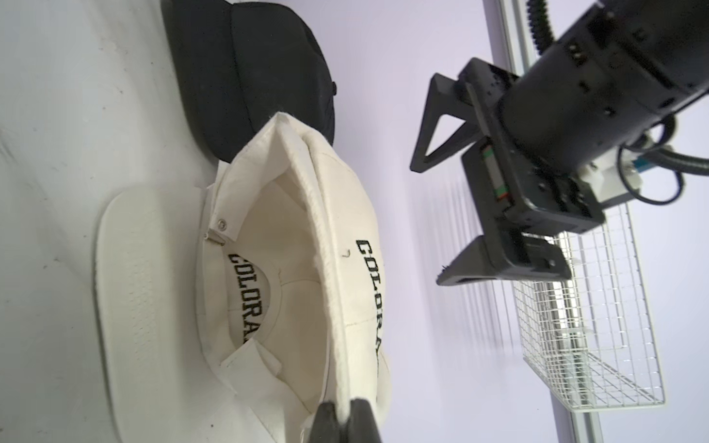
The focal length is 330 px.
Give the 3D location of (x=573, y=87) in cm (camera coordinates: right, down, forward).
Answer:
(9.8, -5.6, 15.3)

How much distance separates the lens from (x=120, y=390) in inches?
7.73

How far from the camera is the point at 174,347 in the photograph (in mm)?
246

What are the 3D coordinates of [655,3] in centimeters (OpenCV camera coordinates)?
(11.0, -7.4, 12.7)

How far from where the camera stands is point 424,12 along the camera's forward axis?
543 millimetres

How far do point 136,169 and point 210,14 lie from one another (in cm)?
17.9

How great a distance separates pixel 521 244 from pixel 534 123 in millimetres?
57

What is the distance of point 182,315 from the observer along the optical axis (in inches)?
10.19

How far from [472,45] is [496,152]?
1.403ft

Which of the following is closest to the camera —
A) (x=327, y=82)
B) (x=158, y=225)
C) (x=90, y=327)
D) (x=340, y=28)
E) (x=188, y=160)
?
(x=90, y=327)

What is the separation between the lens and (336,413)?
0.084 m

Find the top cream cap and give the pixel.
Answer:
[349, 250]

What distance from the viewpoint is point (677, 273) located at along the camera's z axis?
46.0 centimetres

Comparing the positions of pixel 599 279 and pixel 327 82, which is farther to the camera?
pixel 599 279

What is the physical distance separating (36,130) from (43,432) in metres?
0.149

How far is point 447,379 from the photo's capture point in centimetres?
52.0

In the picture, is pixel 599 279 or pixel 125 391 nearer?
pixel 125 391

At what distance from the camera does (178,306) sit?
25.8 centimetres
